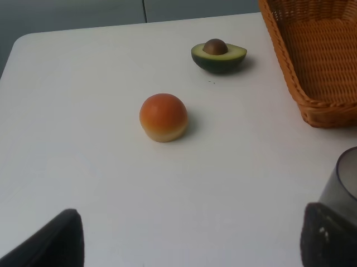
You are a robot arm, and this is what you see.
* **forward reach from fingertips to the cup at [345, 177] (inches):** 7.4
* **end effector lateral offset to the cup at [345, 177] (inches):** right: 6.2
